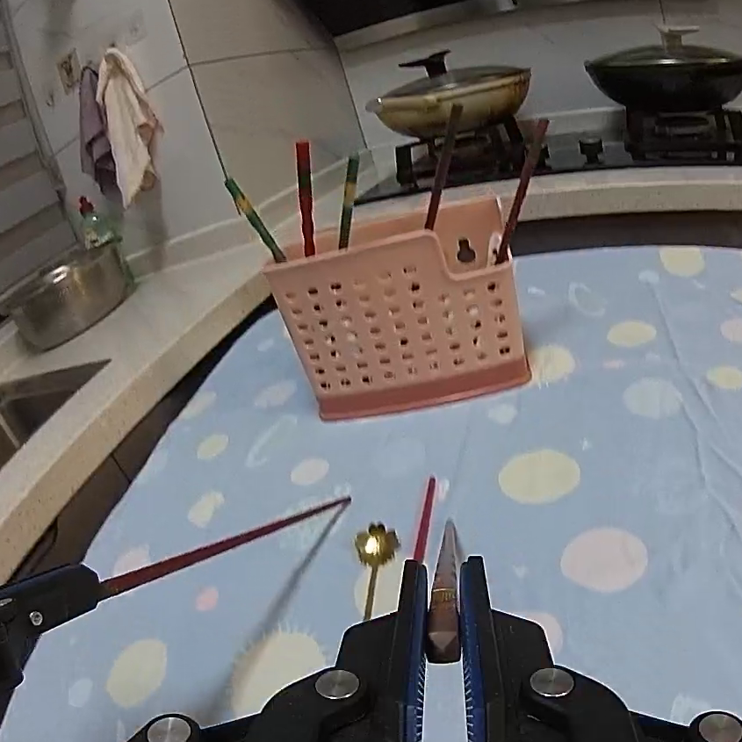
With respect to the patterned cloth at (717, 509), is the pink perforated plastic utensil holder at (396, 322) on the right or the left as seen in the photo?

left

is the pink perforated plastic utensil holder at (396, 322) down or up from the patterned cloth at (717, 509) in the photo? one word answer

up

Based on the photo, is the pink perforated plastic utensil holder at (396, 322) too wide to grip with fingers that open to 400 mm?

no

